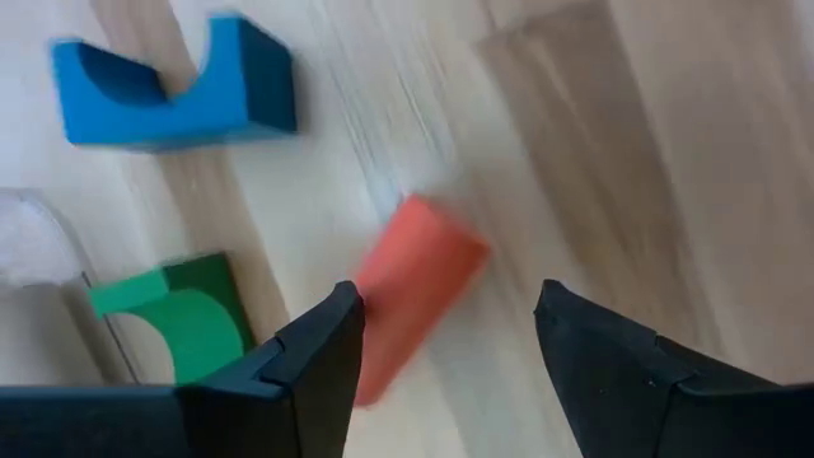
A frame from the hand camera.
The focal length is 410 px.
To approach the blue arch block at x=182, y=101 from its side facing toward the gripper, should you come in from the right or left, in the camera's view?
Right.
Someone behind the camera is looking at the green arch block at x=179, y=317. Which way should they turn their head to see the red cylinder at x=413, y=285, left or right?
Right.
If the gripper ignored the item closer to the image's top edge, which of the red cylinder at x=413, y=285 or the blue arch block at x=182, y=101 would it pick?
The red cylinder.
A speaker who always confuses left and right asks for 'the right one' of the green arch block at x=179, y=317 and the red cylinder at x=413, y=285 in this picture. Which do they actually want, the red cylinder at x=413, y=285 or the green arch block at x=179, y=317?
The green arch block.
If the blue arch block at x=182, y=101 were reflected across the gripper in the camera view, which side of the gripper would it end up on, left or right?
Right.
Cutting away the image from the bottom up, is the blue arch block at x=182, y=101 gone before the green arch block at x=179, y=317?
No.
